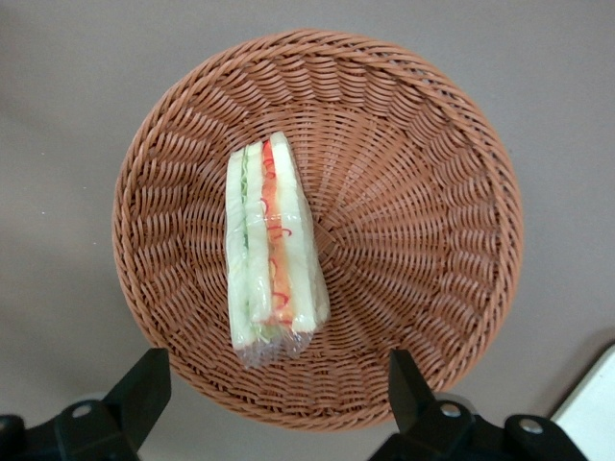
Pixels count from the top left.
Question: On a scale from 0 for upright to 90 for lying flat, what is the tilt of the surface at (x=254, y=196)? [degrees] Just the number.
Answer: 43

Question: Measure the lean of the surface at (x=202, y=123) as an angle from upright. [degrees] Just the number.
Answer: 28

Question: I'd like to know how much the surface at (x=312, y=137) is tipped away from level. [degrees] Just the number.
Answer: 6

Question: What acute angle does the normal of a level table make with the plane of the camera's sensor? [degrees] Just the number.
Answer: 78

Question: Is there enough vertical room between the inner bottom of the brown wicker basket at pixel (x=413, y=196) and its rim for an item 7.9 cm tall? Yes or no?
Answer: no

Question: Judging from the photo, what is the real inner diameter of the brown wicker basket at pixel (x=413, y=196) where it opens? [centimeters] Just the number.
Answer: 27.3

